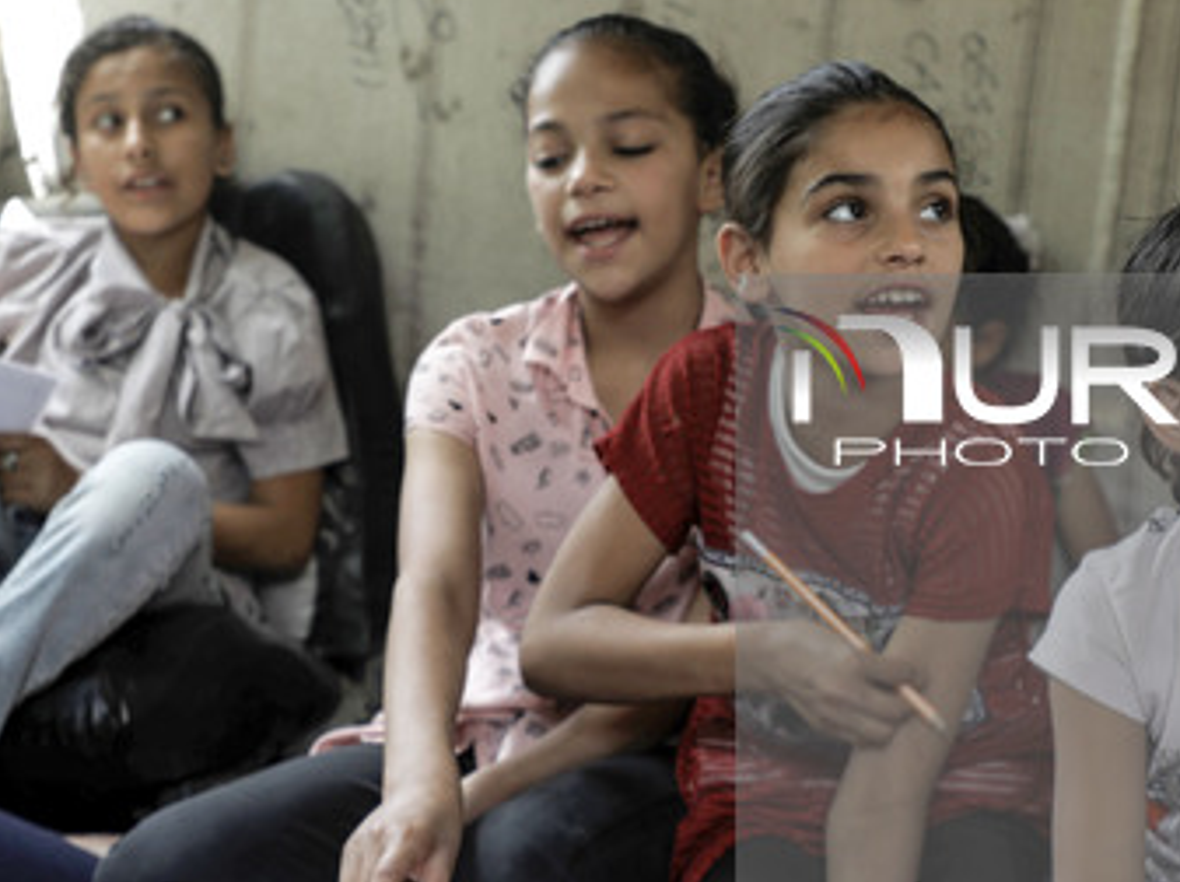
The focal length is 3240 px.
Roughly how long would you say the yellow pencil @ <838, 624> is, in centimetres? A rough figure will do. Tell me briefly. Lengthwise, the yellow pencil @ <838, 624> comes in at around 18 centimetres.
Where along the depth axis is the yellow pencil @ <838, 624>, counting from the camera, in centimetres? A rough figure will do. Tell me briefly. The camera sees the yellow pencil @ <838, 624> at a depth of 199 centimetres.
